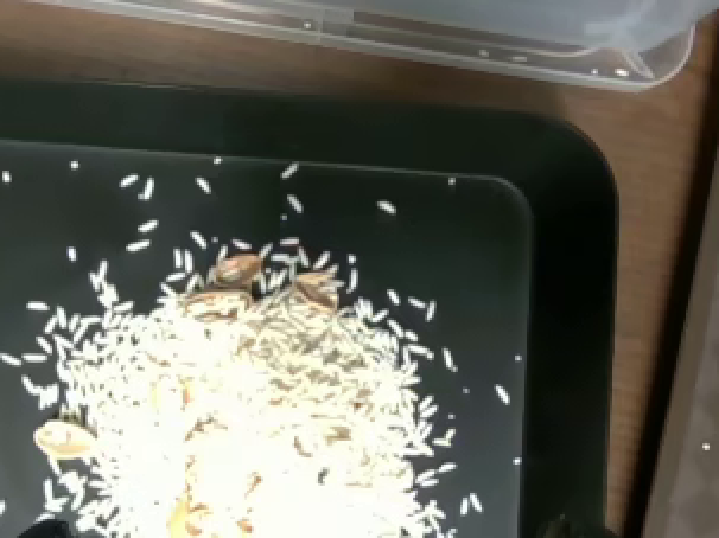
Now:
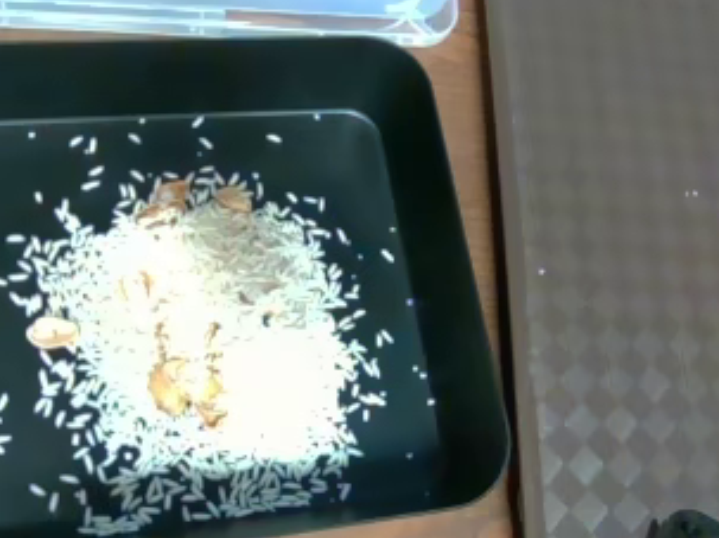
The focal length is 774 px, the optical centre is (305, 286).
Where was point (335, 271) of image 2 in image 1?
[429, 406]
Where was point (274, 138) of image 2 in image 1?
[386, 207]
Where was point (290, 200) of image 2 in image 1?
[390, 300]
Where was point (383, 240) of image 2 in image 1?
[501, 372]
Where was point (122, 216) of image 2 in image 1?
[170, 295]
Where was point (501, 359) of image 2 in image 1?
out of view
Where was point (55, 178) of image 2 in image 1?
[96, 231]
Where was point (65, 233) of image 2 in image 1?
[98, 307]
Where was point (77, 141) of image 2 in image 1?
[130, 180]
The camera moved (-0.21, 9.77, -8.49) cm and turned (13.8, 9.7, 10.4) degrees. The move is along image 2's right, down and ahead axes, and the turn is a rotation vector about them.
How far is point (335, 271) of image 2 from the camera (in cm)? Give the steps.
Same point in image 1: (429, 406)
Lens distortion: small
Corrected for the turn = (429, 406) rotated by (-13.8, -9.7, -10.4) degrees = (339, 590)
Disparity in y = 590 - 271 = 319 px
Pixels from centre = 590 - 286 = 304 px
Depth = (focal length × move down - pixels from centre × move ahead) / disparity = (774 × 9.77 - 304 × (-8.49)) / 319 = (7561.98 - (-2580.96)) / 319 = 10142.94 / 319 = 31.8 cm
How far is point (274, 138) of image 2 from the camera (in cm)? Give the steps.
Same point in image 1: (386, 207)
Lens distortion: small
Corrected for the turn = (386, 207) rotated by (-13.8, -9.7, -10.4) degrees = (256, 392)
Disparity in y = 392 - 138 = 254 px
Pixels from centre = 392 - 286 = 106 px
Depth = (focal length × move down - pixels from centre × move ahead) / disparity = (774 × 9.77 - 106 × (-8.49)) / 254 = (7561.98 - (-899.94)) / 254 = 8461.92 / 254 = 33.3 cm
